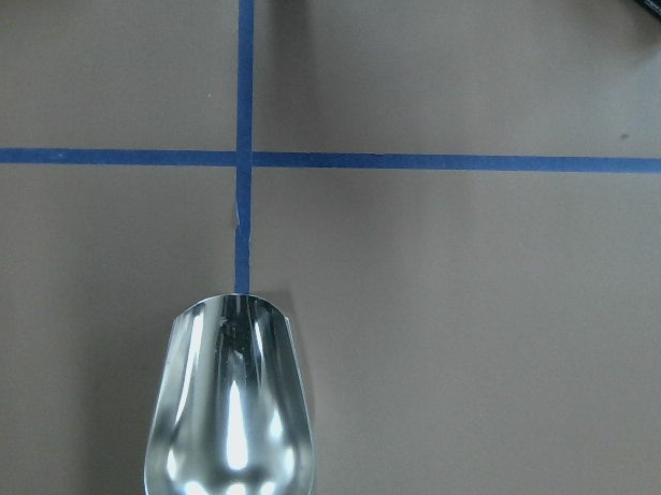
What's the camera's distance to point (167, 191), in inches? About 12.8 in.
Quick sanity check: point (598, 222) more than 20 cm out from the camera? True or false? True.
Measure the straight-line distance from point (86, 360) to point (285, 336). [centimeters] Looks like 13.1 cm.
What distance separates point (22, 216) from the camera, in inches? I'd say 12.6 in.
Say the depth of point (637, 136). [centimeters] It's 34.5 cm away.
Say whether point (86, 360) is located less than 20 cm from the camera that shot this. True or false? False.
